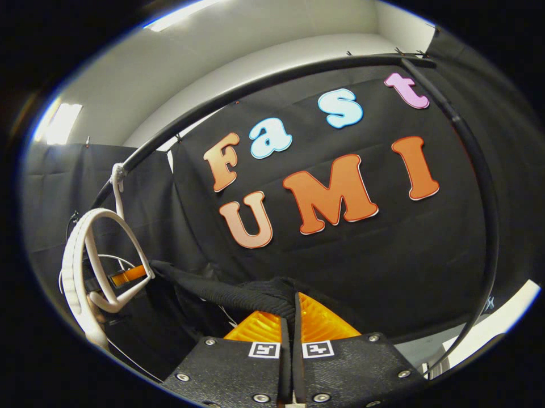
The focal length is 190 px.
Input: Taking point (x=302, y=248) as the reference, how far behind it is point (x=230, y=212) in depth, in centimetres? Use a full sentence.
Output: Point (x=230, y=212) is more remote from the camera than point (x=302, y=248) by 17.7 centimetres.
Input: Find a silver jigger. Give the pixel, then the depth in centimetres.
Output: I can't see the silver jigger here.
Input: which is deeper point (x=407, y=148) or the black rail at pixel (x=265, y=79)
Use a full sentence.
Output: When point (x=407, y=148) and the black rail at pixel (x=265, y=79) are compared by camera distance, the farther is point (x=407, y=148).
